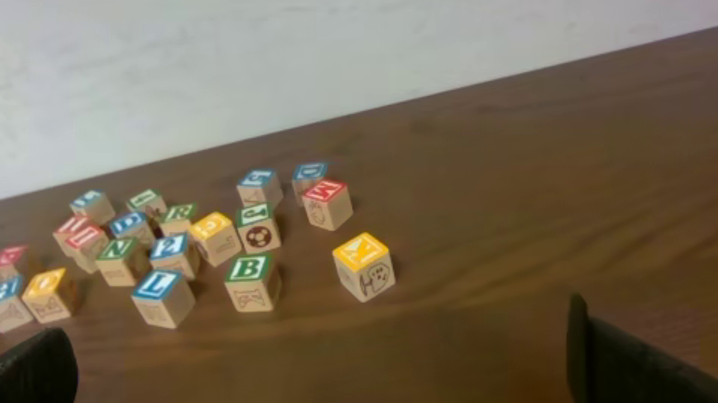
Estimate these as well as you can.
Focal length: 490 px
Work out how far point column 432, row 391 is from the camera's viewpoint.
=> 272 mm
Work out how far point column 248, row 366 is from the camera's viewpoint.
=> 309 mm
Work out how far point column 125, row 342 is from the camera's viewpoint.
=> 346 mm
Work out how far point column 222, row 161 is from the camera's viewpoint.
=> 577 mm
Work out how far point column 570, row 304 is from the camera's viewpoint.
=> 302 mm
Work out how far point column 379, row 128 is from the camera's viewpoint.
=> 562 mm
